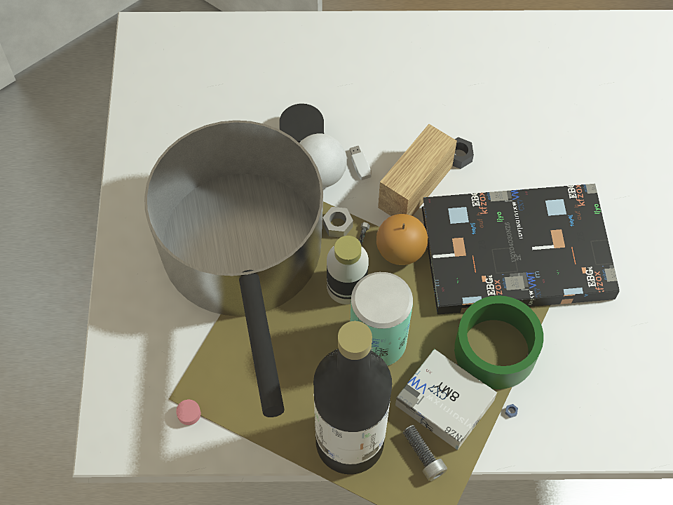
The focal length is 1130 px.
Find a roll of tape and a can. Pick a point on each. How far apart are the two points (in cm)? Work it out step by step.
Roll of tape: pixel (508, 315), depth ≈ 130.5 cm
Can: pixel (383, 313), depth ≈ 119.5 cm
Gap in the image plane ≈ 14.9 cm
Depth gap = 130.5 − 119.5 = 11.0 cm
Total distance = √(gap in the image plane² + depth gap²) = √(14.9² + 11.0²) = 18.5 cm
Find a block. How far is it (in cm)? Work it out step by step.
Pixel: (417, 172)
Edge pixels: (385, 212), (447, 135)
Span in pixels = √((447 − 385)² + (212 − 135)²) = 99 px
Physical span ≈ 11.9 cm
Depth = focal length × physical span ÷ span in pixels = 1130 × 11.9 ÷ 99 = 135.8 cm
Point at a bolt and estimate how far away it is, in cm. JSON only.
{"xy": [363, 231], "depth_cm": 136.8}
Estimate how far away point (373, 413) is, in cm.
107.6
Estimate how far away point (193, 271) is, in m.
1.232
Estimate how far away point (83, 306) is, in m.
2.189
